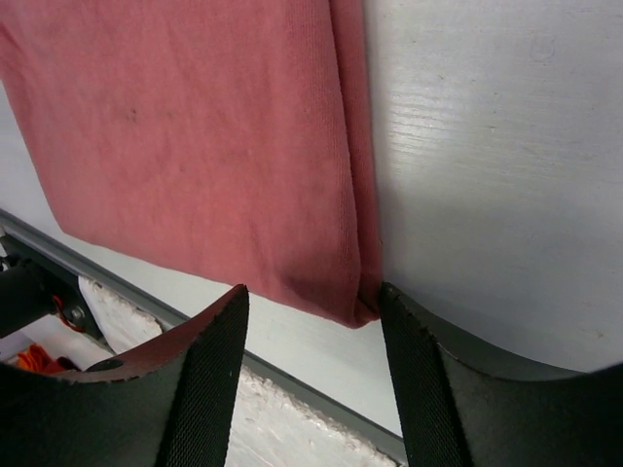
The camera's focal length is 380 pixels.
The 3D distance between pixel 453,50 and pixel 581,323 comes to eighty-five millimetres.
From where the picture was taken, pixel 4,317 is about three hundred seventy-nine millimetres away.
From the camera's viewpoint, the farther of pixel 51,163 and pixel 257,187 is pixel 51,163.
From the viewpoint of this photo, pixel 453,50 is ninety-eight millimetres away.
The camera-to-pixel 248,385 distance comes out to two hundred forty-two millimetres.
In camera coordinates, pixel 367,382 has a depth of one hundred eighty-one millimetres.
